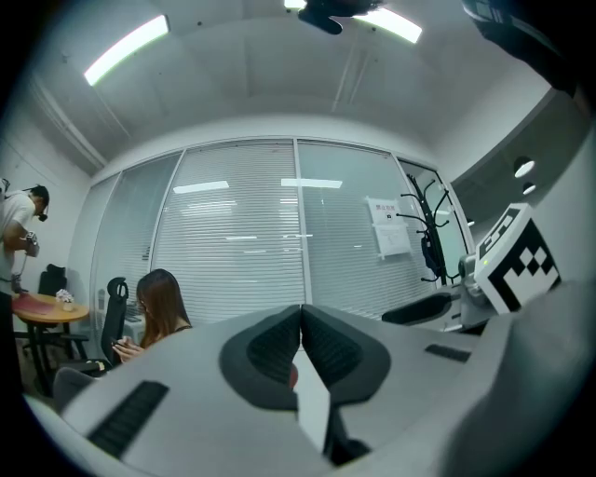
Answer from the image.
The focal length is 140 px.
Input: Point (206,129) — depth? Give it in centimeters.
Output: 110
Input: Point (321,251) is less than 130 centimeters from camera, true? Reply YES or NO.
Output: YES.
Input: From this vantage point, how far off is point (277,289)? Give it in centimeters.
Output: 76
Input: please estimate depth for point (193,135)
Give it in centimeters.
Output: 107
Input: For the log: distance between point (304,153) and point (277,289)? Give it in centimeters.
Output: 108
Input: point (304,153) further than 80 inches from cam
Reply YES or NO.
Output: NO.
